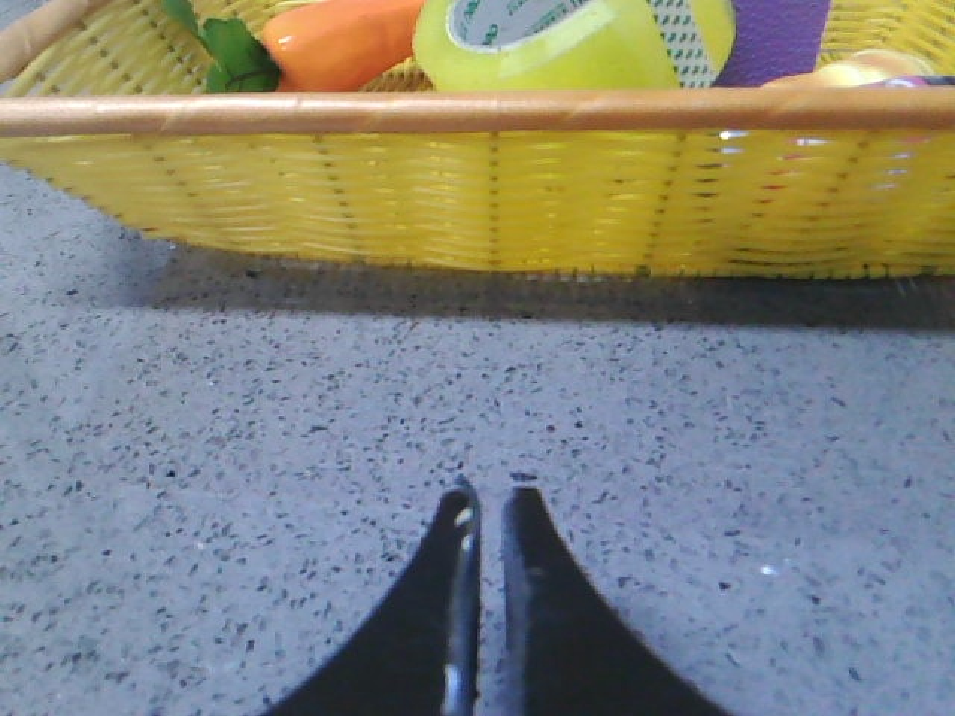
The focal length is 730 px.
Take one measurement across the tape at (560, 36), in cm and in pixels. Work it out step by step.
Physical span ≈ 11.6 cm
Edge pixels: (414, 45), (731, 45)
Span in the image = 731 − 414 = 317 px
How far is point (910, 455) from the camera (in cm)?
18.3
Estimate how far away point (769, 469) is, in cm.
18.1
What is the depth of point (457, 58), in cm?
26.1
